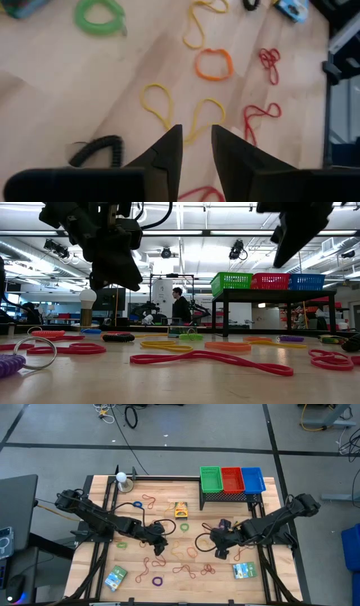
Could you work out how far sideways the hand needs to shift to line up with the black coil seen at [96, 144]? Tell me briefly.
Something like 8.5 centimeters left.
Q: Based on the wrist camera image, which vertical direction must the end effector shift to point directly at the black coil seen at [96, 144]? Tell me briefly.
Direction: down.
